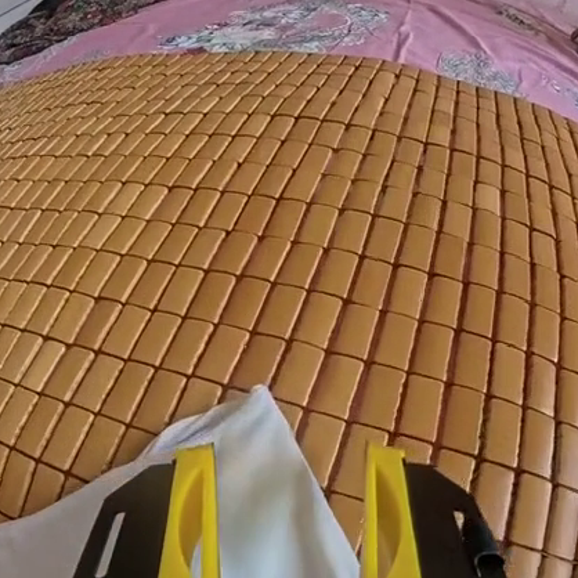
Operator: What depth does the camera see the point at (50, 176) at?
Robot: Depth: 15.4 in.
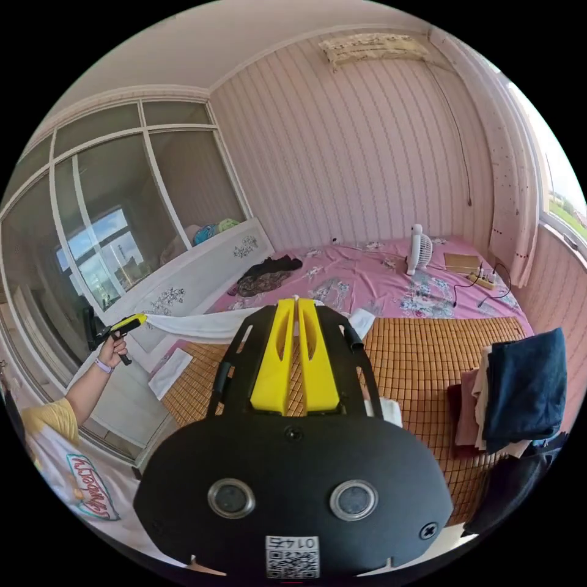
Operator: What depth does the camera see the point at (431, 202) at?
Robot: Depth: 48.7 in.
